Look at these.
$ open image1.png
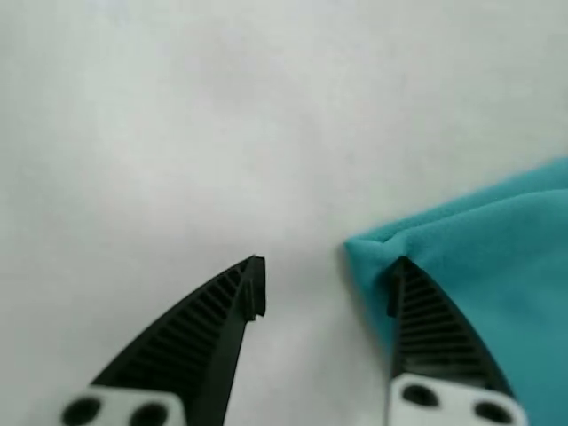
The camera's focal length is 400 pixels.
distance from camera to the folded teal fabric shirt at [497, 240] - 4.9 in
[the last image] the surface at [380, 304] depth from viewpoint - 5.2 in
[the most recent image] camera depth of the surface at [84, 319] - 5.5 in
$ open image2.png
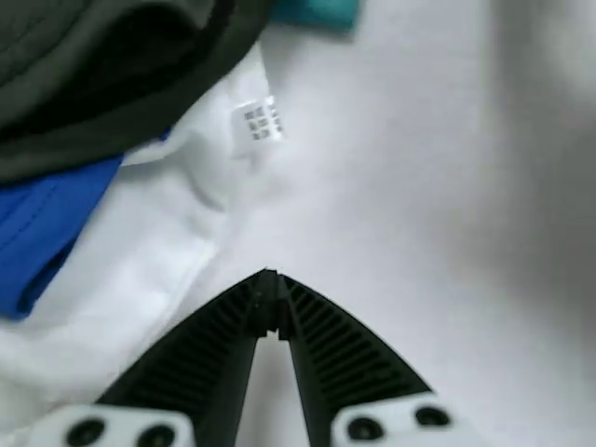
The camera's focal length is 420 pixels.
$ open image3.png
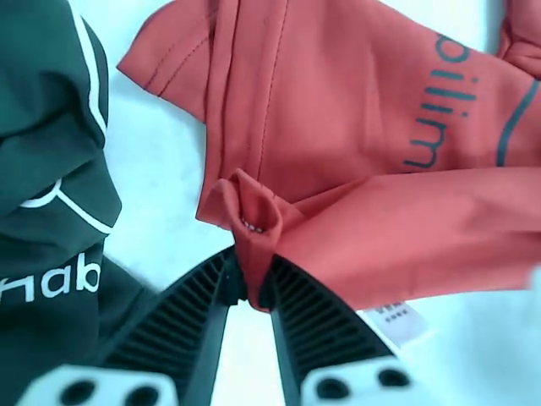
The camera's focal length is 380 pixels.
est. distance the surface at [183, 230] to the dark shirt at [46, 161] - 2.7 in
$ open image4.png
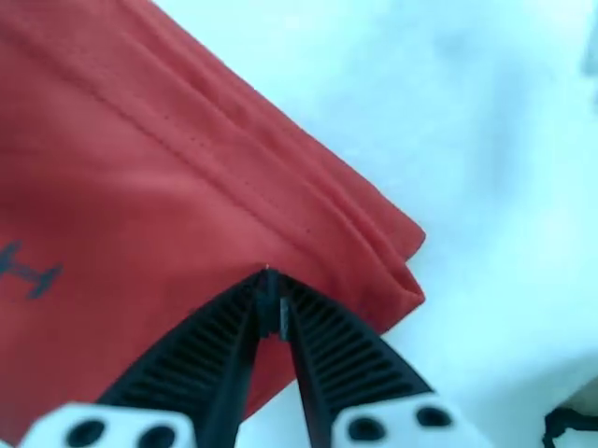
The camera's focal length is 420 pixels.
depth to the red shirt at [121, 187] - 5.5 in
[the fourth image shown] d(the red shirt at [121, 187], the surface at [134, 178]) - 0.2 in
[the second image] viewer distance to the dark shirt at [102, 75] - 5.6 in
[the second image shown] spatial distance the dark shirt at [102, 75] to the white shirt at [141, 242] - 2.3 in
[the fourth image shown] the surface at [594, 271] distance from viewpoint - 6.6 in
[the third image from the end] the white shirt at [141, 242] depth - 6.0 in
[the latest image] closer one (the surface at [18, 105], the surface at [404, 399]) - the surface at [404, 399]
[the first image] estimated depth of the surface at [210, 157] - 5.0 in
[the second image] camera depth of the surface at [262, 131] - 5.9 in
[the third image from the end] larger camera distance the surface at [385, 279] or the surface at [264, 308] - the surface at [385, 279]
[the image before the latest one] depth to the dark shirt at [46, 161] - 5.7 in
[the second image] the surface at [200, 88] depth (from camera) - 5.8 in
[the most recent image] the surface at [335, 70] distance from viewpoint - 5.6 in
